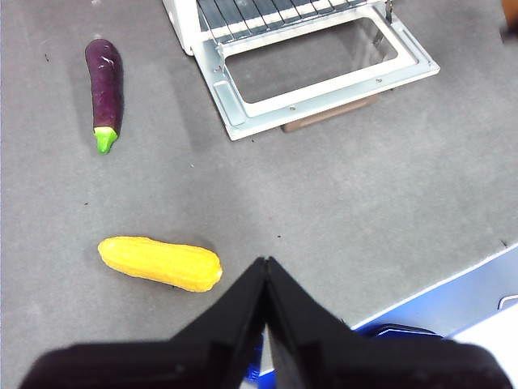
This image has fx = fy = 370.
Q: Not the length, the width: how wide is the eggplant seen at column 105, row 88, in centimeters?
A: around 4.2 cm
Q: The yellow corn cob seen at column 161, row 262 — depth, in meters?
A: around 0.378 m
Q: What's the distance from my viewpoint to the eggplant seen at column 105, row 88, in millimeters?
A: around 478 mm
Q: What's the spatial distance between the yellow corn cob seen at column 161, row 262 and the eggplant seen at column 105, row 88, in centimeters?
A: around 25.1 cm
